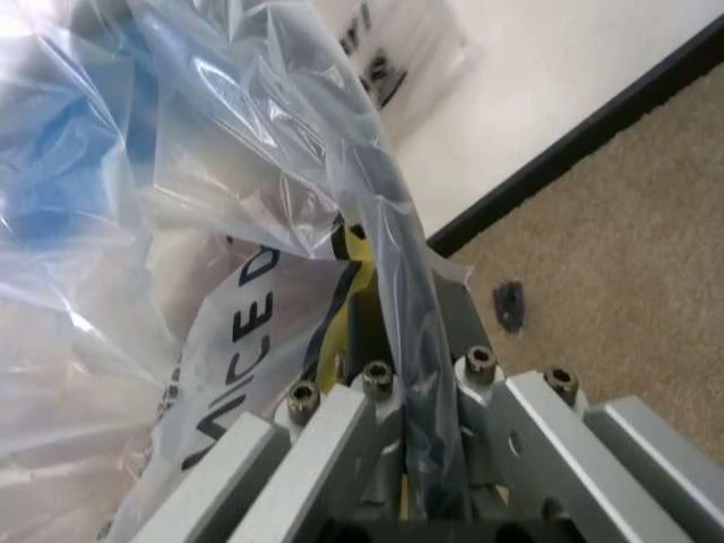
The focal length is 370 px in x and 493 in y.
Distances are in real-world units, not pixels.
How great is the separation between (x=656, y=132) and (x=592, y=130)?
7.4 centimetres

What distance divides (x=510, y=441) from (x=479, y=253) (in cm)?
53.4

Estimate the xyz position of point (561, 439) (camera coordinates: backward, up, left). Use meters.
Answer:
(-0.065, -0.022, -0.036)

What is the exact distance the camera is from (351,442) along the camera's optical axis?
7.2 centimetres

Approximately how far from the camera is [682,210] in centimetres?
42.6

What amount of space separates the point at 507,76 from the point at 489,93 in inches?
0.93

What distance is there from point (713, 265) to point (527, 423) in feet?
1.572

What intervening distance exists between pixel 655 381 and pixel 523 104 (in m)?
0.281

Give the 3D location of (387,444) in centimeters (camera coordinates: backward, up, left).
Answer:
(-8.6, -3.0, -0.7)

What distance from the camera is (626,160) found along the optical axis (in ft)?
1.578

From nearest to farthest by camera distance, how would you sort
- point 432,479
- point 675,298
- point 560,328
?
point 432,479
point 675,298
point 560,328

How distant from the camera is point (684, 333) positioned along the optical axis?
39.2 centimetres

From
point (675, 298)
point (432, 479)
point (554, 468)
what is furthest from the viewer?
point (675, 298)

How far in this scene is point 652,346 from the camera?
1.335ft

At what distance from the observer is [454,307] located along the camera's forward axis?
0.111 m

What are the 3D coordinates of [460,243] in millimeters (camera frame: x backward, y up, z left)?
(-599, 37, -169)

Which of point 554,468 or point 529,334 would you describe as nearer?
point 554,468

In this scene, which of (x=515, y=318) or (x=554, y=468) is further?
(x=515, y=318)

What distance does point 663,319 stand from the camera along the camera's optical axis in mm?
407

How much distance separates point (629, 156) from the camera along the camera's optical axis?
47.9cm

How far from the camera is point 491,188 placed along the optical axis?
540mm

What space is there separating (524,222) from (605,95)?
157mm

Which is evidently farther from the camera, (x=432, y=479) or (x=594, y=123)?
(x=594, y=123)
